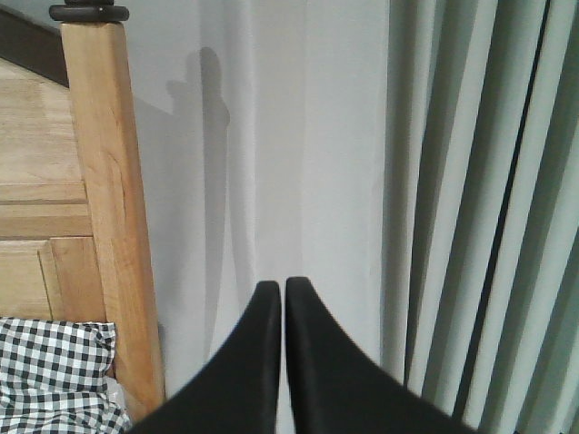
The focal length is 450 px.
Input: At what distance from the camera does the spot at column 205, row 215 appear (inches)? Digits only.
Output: 31
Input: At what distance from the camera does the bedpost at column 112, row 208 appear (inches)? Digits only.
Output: 25
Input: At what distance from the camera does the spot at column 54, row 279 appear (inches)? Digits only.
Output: 27
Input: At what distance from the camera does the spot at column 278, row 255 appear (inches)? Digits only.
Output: 30
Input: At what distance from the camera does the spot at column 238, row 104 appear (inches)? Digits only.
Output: 27
